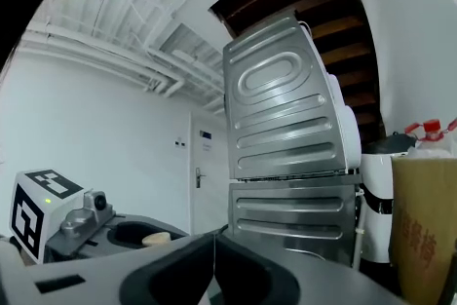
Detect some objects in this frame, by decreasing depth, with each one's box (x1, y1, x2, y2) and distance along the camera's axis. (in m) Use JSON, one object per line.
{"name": "white door", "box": [189, 114, 229, 235], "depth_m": 2.542}
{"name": "silver metal appliance", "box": [224, 13, 361, 266], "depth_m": 0.495}

